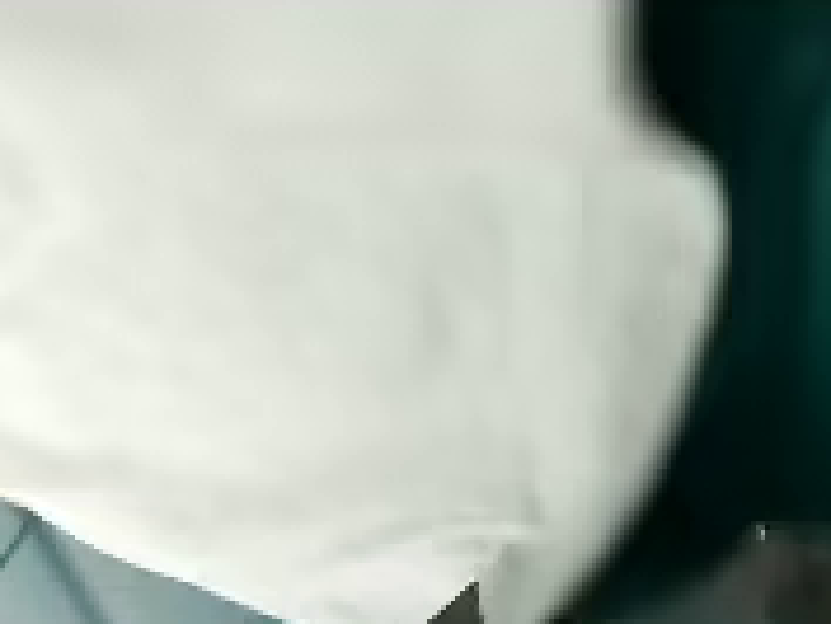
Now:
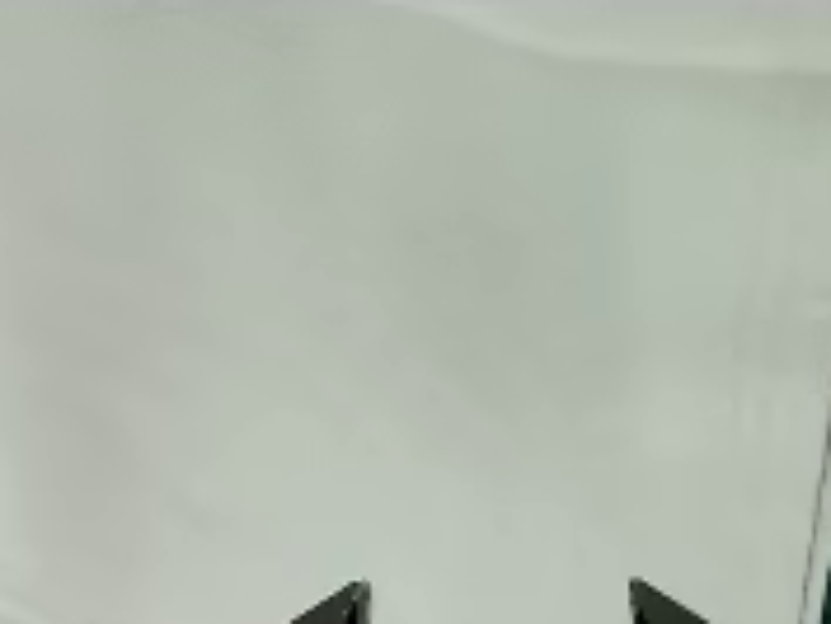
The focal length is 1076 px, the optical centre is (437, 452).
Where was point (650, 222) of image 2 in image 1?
out of view
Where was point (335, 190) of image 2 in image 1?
out of view
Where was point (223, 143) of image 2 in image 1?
out of view
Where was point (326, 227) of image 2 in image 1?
out of view
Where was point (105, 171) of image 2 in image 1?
out of view
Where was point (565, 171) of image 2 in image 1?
out of view
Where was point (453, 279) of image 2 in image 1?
out of view
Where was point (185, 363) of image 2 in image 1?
out of view
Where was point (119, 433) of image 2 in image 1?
out of view
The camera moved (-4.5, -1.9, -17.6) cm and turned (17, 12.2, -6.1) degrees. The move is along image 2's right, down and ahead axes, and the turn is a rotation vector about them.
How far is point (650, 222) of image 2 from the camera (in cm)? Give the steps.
Match in image 1: out of view, so can't triangulate
Estimated depth ≈ 27.4 cm
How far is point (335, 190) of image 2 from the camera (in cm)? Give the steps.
Match in image 1: out of view, so can't triangulate
Estimated depth ≈ 30.8 cm
